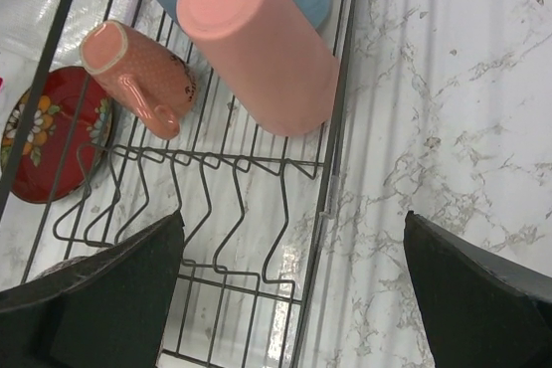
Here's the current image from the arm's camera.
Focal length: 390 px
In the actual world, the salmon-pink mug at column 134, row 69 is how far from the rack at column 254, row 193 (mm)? 143 mm
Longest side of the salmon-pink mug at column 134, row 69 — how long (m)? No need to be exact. 0.10 m
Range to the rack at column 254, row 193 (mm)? 353 mm
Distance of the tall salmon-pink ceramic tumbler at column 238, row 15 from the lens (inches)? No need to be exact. 8 in
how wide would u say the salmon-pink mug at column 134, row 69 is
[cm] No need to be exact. 6 cm
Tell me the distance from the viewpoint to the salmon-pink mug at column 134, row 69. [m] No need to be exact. 0.30 m
